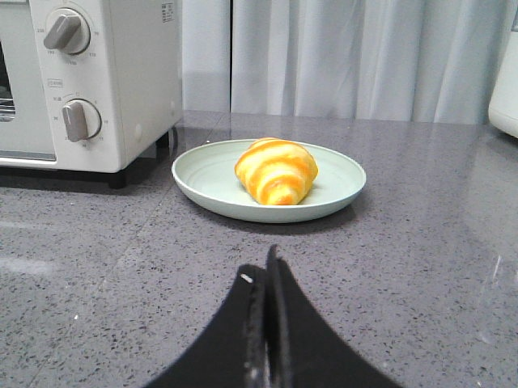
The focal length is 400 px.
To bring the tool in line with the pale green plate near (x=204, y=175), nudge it left.
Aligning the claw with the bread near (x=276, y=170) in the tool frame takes 0.016 meters right and 0.044 meters down.
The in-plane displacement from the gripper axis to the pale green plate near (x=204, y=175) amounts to 0.058 meters left and 0.069 meters down.
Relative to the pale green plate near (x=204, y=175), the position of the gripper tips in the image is lower.
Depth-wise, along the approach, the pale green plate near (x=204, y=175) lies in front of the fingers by 0.306 meters.
